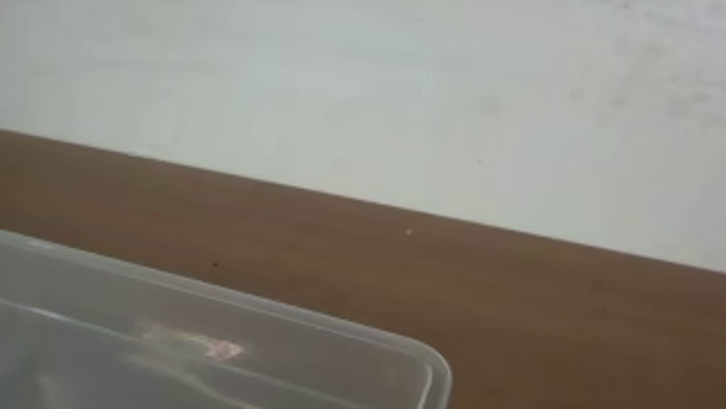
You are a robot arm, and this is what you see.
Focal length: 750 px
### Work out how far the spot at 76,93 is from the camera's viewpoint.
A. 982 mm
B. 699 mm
B.

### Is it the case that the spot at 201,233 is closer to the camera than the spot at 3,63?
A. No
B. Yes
B.

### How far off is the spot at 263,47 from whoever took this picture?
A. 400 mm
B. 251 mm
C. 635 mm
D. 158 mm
C.

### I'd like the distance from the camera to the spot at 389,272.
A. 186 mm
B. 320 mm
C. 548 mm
C.

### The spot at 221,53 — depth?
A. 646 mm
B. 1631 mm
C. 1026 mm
A.

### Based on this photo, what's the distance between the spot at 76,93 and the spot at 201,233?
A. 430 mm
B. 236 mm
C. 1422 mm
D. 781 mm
B.

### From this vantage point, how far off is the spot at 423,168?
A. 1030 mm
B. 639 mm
B.

